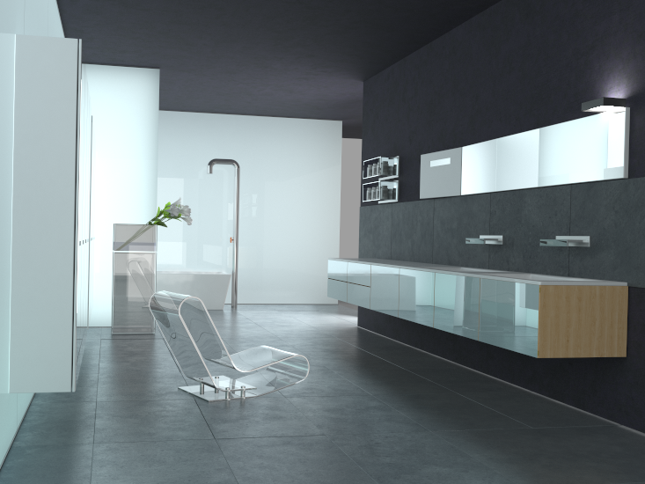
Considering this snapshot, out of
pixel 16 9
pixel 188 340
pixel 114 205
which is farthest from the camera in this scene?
pixel 114 205

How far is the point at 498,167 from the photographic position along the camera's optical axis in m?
7.84

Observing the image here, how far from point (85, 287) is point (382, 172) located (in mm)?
4937

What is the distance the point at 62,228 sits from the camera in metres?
4.81

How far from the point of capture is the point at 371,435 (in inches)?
214

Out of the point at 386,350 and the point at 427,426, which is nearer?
the point at 427,426

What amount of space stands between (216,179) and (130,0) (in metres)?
7.43

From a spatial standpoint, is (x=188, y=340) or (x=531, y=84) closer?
(x=188, y=340)

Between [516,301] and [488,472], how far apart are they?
172cm

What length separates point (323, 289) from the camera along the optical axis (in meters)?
16.0

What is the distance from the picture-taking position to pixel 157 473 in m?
4.39

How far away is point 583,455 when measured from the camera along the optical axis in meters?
5.11

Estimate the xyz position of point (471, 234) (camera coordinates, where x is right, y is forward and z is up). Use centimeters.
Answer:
(159, 842, 8)

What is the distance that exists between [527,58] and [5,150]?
4.96 meters

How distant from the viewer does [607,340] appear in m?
5.89

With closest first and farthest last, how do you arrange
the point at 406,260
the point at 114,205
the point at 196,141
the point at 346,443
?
the point at 346,443
the point at 406,260
the point at 114,205
the point at 196,141

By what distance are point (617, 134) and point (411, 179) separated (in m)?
4.23

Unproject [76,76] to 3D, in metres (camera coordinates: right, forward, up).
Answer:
(-1.54, 4.82, 1.04)

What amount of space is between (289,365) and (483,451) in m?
2.40

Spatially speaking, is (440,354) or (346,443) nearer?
(346,443)

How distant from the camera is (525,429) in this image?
18.9ft

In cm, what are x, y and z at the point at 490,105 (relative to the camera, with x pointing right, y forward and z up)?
(172, 811, 140)

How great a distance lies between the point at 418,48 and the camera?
9969 mm
